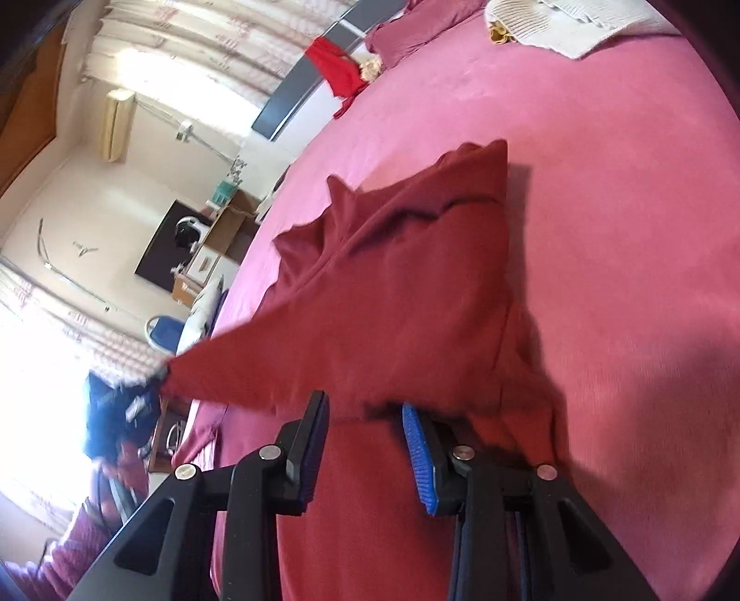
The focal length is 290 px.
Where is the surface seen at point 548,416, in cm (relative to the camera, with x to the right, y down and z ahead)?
(6.6, 3.5, 8.3)

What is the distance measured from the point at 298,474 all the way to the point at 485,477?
0.166ft

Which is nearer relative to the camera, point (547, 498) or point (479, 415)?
point (547, 498)

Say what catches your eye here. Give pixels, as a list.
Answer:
- maroon sweater [407, 296]

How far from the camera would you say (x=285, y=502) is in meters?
0.062

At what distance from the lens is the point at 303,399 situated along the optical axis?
0.604ft

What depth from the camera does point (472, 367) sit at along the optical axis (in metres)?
0.101

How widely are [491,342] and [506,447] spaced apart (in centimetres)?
4.1

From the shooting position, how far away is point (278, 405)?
0.204 metres

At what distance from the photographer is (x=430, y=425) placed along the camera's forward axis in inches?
3.56

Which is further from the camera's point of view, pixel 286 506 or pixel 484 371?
pixel 484 371

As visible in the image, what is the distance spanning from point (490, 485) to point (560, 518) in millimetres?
22

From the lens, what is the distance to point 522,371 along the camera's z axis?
94mm

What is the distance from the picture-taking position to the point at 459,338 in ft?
0.354

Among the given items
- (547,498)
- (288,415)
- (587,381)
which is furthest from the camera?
(288,415)

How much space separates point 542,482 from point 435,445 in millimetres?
36

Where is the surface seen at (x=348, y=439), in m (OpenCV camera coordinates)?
(-0.009, 0.064, 0.145)

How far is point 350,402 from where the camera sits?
14.5 cm
